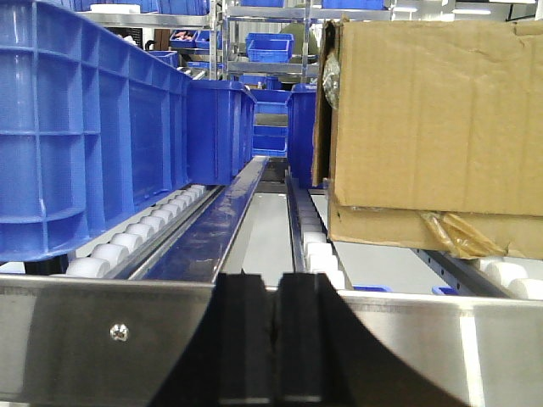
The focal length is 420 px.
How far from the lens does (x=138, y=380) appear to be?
19.5 centimetres

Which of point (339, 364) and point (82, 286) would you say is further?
point (82, 286)

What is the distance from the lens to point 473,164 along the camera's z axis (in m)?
0.338

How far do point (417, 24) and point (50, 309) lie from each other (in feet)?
1.050

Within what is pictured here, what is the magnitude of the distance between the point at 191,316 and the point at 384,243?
21.6 centimetres

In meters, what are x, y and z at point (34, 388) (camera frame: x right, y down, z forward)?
(-0.113, 0.096, 0.205)

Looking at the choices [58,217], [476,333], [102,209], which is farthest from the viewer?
[102,209]

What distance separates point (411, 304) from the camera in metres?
0.188

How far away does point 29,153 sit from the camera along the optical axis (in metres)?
0.261

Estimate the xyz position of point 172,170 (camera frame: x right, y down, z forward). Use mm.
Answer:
(-129, -29, 567)

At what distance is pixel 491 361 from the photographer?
184mm

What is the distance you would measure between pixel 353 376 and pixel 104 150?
0.315m

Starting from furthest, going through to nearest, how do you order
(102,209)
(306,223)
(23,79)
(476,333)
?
(306,223), (102,209), (23,79), (476,333)

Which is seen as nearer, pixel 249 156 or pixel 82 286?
pixel 82 286

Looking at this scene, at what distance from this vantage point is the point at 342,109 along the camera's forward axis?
1.143 feet

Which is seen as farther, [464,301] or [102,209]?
[102,209]

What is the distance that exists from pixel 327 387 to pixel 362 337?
12 millimetres

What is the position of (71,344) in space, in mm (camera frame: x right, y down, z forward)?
(-90, 70, 195)

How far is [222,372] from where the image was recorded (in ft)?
0.249

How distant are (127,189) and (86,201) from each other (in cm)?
7.7

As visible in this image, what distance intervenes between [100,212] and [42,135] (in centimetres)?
7.9

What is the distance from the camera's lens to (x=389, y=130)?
344 millimetres

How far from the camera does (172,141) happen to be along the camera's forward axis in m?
0.570
